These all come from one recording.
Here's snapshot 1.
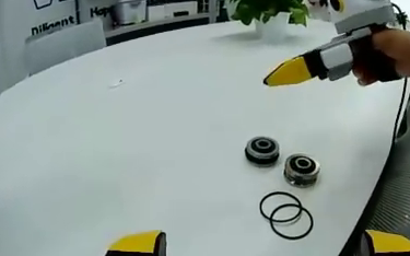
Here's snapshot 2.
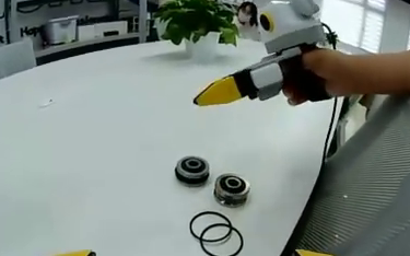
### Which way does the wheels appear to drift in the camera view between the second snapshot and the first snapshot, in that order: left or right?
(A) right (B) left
(A)

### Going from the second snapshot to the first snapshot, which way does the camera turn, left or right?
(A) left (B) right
(A)

